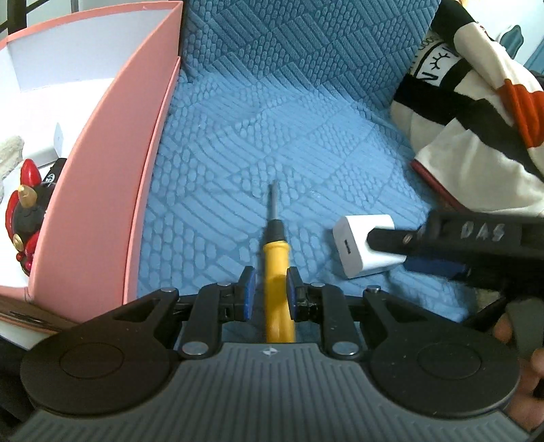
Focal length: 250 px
Along the optical axis, the striped cloth near (476,102) is offset behind the spot at pixel (120,202) by 10.6 cm.
Relative to the camera, the charger near (357,252) sits at a depth of 19.0 cm.
The yellow-handled screwdriver near (277,269) sits 16.7 cm from the camera.
From the lens, the blue textured cover near (272,119) is about 30.6 cm away.
The nearer to the camera, of the pink box near (102,170) and the spot at pixel (401,42), is the pink box near (102,170).
The real-world distance between the yellow-handled screwdriver near (277,269) and the charger near (357,252) is approximately 6.7 cm.
